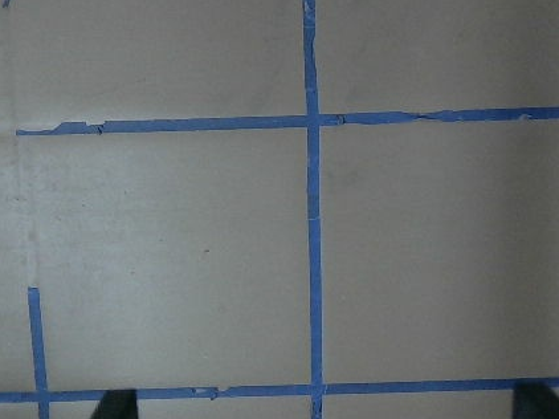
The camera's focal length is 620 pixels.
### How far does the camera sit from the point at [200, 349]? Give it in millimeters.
555 millimeters

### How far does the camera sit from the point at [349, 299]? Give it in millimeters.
547 millimeters

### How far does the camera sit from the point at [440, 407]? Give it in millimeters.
567 millimeters

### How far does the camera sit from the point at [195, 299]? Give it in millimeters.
547 millimeters

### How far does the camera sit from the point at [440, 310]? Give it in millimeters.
550 millimeters

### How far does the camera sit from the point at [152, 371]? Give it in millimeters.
559 millimeters

